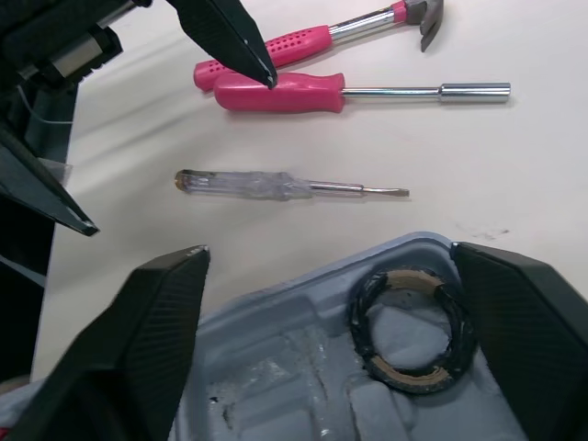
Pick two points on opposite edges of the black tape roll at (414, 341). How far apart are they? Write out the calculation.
Actual size ≈ 4.3 cm
Edges: (394, 269), (429, 392)
Apparent size = √((429 - 394)² + (392 - 269)²) = 128 px
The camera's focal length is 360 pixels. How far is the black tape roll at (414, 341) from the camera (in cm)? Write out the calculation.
Depth = focal length × actual size / apparent size = 360 × 4.3 / 128 = 12.1 cm
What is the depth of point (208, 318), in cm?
14.0
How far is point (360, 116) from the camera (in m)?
0.21
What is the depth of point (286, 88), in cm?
21.9
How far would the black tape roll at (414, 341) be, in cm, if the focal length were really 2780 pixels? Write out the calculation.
Depth = focal length × actual size / apparent size = 2780 × 4.3 / 128 = 93.4 cm
